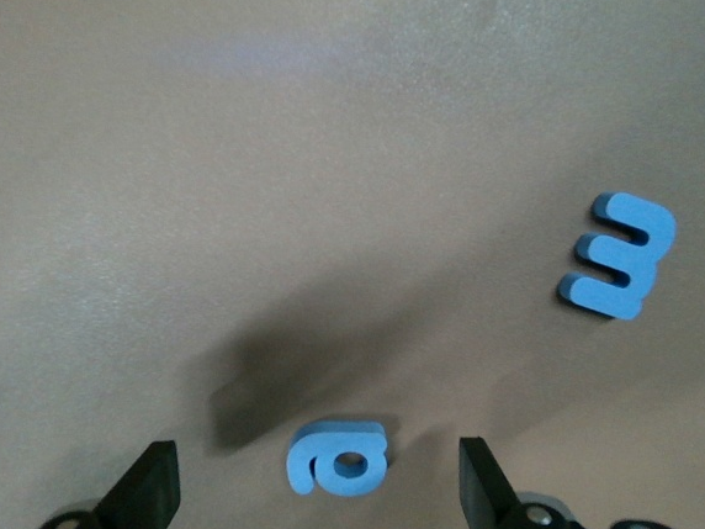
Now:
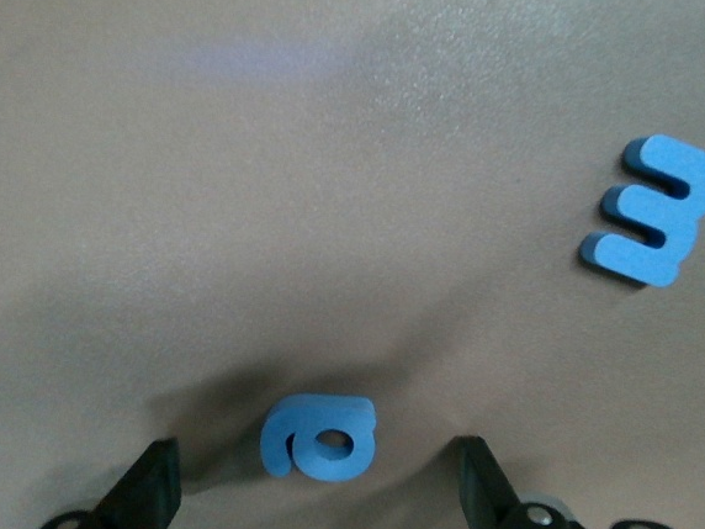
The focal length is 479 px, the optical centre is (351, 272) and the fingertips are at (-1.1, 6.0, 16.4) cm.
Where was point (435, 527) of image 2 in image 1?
[438, 528]
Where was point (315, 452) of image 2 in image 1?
[335, 472]
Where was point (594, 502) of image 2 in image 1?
[592, 502]
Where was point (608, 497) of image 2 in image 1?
[603, 498]
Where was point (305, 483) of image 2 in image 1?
[324, 497]
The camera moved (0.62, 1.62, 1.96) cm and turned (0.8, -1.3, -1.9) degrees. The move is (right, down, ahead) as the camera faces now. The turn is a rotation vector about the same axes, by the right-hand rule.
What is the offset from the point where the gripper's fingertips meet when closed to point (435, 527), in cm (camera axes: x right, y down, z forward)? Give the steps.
Match in image 1: (438, 528)
Lens distortion: small, but the parallax is too slight for a reliable depth
Depth by eye ≈ 15.0 cm
Right of the camera = (x - centre x) · depth / focal length = (435 - 351) · 15.0 / 479 = 2.6 cm
Down from the camera = (y - centre y) · depth / focal length = (527 - 272) · 15.0 / 479 = 8.0 cm
Offset = (right, down, depth) - fingertips = (2.6, 8.0, 15.0) - (-1.1, 6.0, 16.4) = (3.7, 2.0, -1.4) cm
Between the fingers? no
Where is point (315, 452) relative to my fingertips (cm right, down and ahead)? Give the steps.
Match in image 1: (335, 472)
Lens distortion: small
With the camera's turn undone = (335, 472) rotated by (-0.8, 1.3, 1.9) degrees = (339, 479)
Shift in y = 479 - 452 = 27 px
Pixels from centre = 479 - 272 = 207 px
Depth = (focal length · move down - pixels from centre · move ahead) / shift = (479 · 1.62 - 207 · 1.96) / 27 = (775.98 - 405.72) / 27 = 370.26 / 27 = 13.7 cm
Right of the camera = (x - centre x) · depth / focal length = (315 - 351) · 13.7 / 479 = -1.0 cm
Down from the camera = (y - centre y) · depth / focal length = (452 - 272) · 13.7 / 479 = 5.1 cm
Offset = (right, down, depth) - fingertips = (-1.0, 5.1, 13.7) - (-1.1, 6.0, 16.4) = (0.1, -0.9, -2.7) cm
Between the fingers? maybe
